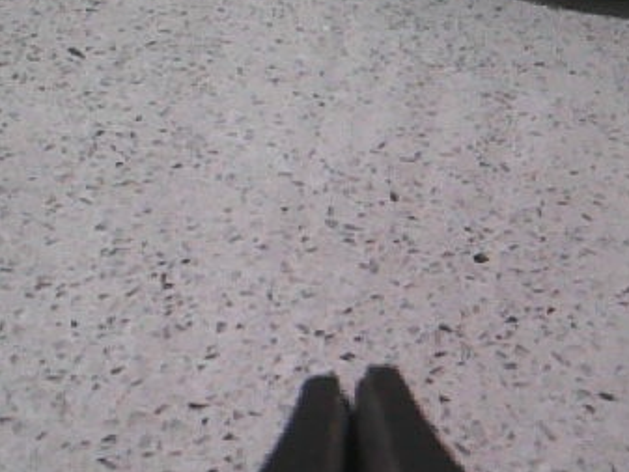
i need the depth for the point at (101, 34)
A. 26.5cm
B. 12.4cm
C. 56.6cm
A. 26.5cm
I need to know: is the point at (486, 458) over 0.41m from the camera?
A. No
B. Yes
A. No
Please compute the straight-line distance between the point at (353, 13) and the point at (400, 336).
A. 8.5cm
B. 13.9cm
B. 13.9cm
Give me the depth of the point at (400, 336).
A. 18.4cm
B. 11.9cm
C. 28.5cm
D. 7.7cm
A. 18.4cm
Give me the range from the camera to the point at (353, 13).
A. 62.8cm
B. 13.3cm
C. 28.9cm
C. 28.9cm
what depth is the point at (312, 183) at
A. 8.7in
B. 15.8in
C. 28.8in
A. 8.7in
